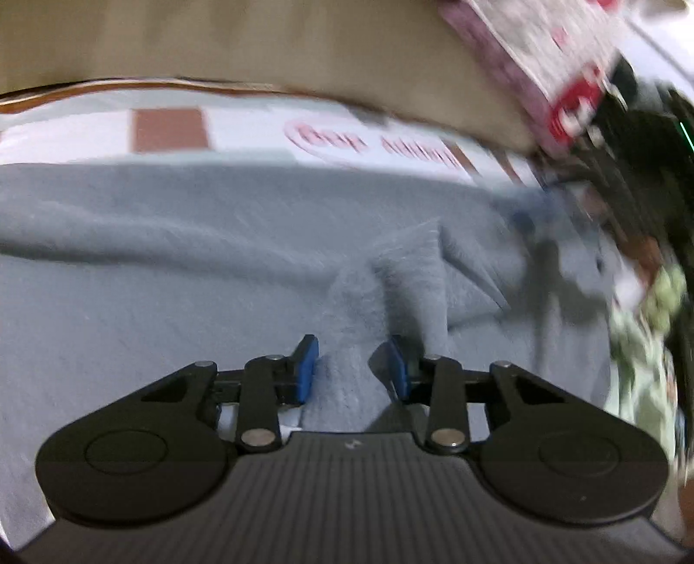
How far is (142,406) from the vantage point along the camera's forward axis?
60 mm

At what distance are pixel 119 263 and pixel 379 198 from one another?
211 mm

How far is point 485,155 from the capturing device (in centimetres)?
54.7

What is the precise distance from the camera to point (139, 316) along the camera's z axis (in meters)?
0.134

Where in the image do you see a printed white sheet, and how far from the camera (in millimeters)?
(260,130), 262 millimeters

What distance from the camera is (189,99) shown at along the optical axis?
0.241 metres

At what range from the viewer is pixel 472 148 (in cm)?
52.6

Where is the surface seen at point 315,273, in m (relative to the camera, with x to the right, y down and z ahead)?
(-0.020, 0.002, 0.197)

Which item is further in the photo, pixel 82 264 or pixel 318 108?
pixel 318 108

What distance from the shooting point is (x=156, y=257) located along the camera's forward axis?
15.3 cm

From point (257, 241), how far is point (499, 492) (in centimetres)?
17.9

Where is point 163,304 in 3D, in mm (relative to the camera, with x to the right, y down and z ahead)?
(-94, 18, 144)

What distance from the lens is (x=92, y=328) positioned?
0.119 meters

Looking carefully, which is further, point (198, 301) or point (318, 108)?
point (318, 108)

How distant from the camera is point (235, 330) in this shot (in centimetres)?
15.6

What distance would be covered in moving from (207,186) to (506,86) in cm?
51.7

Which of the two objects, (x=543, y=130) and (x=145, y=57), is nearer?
(x=145, y=57)

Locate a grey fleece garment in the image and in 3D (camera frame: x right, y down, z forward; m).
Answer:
(173, 260), at (-0.095, -0.005, 0.157)

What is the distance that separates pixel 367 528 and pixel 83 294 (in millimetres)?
167
